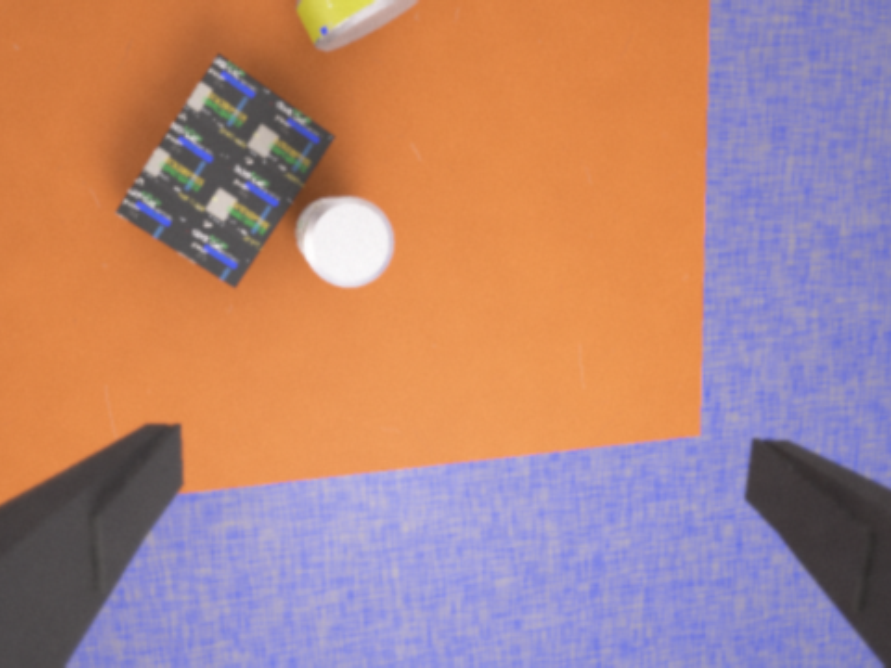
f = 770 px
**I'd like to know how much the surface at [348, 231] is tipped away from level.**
0°.

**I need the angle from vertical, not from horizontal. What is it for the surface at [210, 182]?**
90°.

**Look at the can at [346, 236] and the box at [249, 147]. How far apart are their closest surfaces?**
0.5 inches.

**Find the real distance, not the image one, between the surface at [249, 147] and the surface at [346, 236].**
4.6 inches.

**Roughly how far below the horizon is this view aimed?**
74°.

